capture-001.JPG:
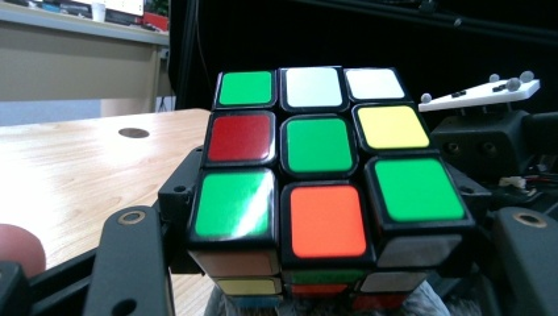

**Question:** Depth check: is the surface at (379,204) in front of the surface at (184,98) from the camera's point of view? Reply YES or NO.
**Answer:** YES

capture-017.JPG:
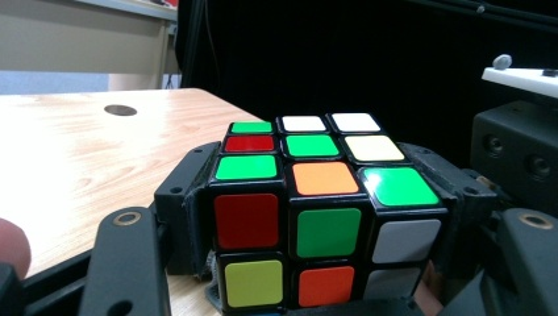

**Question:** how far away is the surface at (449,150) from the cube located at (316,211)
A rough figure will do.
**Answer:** Best guess: 46 in.

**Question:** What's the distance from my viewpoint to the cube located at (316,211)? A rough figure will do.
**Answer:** 3 in, roughly.

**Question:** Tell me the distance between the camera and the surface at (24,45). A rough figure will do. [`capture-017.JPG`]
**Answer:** I'd say 48 in.

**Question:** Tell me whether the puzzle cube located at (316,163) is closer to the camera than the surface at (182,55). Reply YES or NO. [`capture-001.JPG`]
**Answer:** YES

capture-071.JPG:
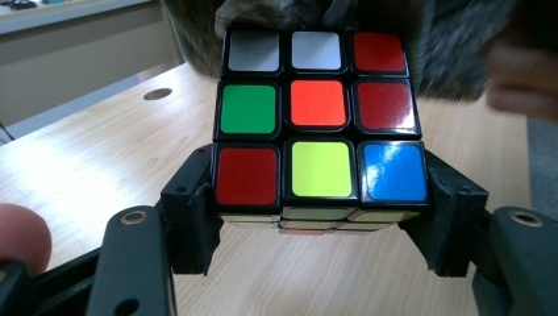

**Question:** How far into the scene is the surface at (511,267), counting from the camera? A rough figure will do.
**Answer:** It's 2 in away.

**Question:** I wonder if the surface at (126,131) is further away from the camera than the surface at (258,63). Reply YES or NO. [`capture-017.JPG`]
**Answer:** NO

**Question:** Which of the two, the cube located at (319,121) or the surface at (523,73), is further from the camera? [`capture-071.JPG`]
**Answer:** The farther one is the surface at (523,73).

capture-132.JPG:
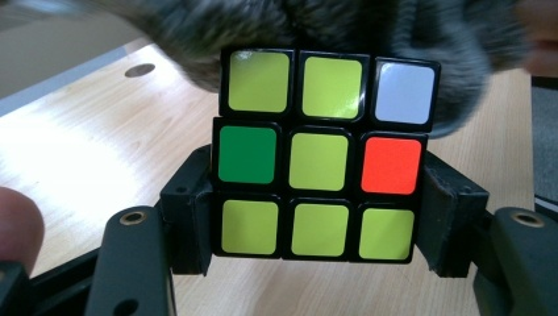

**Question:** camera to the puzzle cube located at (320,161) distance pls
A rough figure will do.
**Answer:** Close to 3 in.

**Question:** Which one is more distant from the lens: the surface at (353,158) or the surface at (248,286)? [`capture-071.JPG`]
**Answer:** The surface at (248,286) lies farther out.

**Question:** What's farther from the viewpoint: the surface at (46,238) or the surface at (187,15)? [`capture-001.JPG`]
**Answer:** That's the surface at (187,15).

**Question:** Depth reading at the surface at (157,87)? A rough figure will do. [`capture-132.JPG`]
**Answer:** The depth is 16 in.

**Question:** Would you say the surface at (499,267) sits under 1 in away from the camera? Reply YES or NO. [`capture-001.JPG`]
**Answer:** NO

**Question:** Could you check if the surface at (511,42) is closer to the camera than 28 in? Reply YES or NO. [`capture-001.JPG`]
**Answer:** NO

